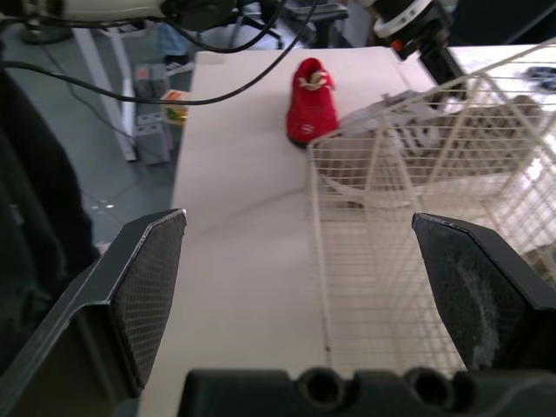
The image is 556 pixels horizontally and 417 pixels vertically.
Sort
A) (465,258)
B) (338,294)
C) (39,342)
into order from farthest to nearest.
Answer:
(338,294), (465,258), (39,342)

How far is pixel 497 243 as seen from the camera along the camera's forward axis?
72 millimetres

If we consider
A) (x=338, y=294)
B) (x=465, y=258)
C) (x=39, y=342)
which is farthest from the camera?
(x=338, y=294)

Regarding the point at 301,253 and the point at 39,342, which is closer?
the point at 39,342

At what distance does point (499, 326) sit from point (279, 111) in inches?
19.90

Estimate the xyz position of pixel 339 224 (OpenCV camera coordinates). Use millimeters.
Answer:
(74, 19, 394)

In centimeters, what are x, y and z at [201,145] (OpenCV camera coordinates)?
(-10.7, -9.1, 48.7)

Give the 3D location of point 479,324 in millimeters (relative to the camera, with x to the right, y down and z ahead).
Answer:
(43, 24, 70)

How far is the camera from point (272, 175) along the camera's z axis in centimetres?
44.6

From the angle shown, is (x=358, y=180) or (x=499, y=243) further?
(x=358, y=180)

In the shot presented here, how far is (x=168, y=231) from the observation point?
0.089 meters

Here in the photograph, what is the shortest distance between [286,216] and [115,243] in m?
0.333

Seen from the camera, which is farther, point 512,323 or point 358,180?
point 358,180

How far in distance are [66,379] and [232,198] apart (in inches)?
14.50

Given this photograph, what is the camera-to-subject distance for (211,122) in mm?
523

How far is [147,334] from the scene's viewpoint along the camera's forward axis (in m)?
0.072

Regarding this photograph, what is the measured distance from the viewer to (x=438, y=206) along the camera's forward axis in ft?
1.286

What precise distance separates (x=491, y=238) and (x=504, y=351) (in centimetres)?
2.3

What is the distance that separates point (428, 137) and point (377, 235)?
0.408ft

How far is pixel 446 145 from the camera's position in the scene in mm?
327

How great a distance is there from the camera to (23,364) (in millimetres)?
51

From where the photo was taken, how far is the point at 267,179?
17.39 inches

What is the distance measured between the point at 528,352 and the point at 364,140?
28.9 centimetres
